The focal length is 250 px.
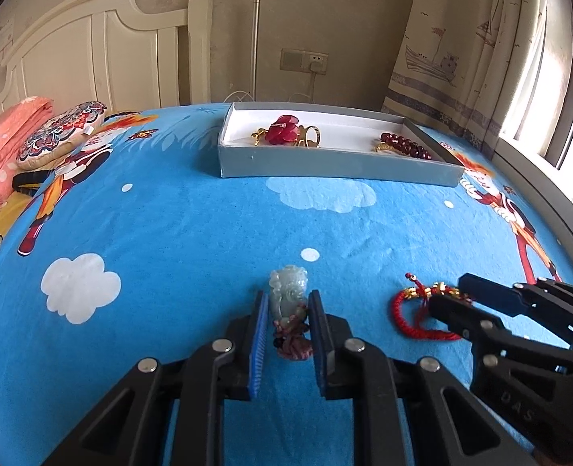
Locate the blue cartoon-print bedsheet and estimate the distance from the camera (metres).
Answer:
[169, 223], 0.178 metres

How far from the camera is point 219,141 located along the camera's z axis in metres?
0.206

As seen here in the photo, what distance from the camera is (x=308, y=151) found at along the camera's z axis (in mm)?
214

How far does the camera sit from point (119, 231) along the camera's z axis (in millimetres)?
167

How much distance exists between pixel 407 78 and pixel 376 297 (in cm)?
70.9

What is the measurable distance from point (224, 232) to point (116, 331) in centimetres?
10.2

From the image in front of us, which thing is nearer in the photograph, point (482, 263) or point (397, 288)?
point (397, 288)

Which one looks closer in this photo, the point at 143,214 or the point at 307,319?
the point at 307,319

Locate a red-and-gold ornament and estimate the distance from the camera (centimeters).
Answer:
(286,131), 26.3 centimeters

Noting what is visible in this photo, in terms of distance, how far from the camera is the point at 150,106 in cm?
77.8

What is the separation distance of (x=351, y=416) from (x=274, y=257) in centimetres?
10.8

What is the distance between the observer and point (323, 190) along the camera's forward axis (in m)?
0.222

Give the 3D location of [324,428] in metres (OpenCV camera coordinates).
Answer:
(0.018, 0.092, 0.088)

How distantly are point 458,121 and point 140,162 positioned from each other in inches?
28.04

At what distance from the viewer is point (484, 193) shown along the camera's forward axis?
268 mm

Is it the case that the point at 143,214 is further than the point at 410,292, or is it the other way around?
the point at 143,214

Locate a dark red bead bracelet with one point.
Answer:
(406, 145)

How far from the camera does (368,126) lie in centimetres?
36.4

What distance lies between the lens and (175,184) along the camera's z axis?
0.215 meters

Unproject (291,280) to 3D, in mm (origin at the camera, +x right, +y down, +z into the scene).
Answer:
(2, 24, 125)
